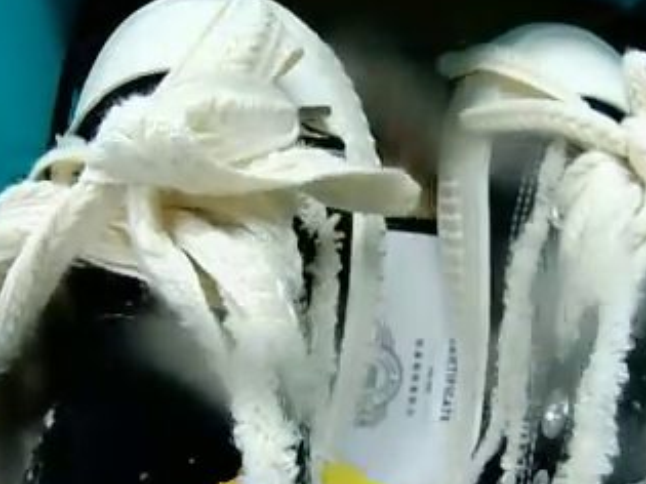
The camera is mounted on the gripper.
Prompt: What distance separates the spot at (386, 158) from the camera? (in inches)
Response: 6.7

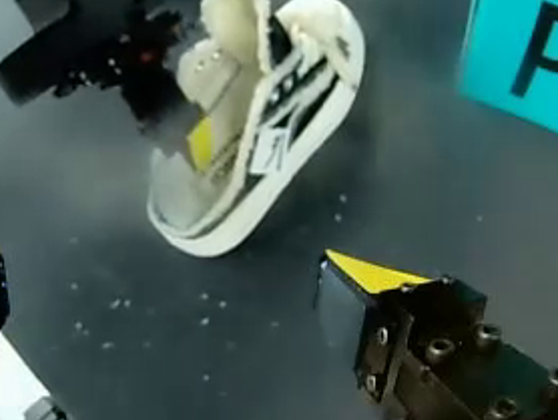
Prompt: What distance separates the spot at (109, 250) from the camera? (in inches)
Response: 13.6

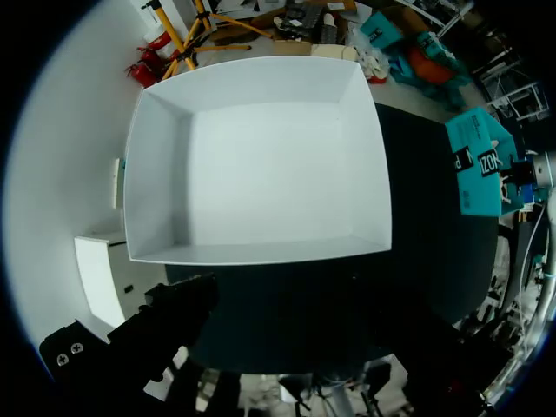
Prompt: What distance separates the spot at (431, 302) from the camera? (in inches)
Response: 14.1

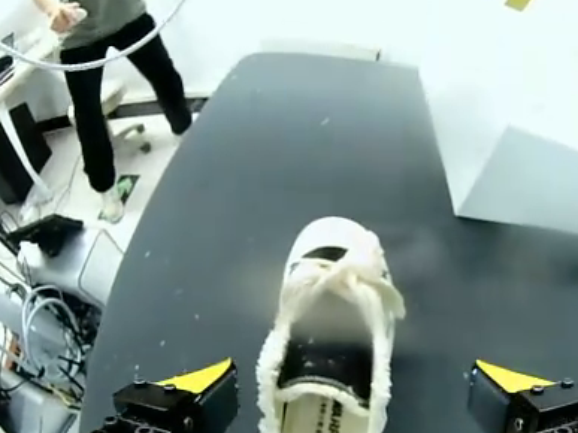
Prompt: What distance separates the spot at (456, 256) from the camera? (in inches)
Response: 12.1

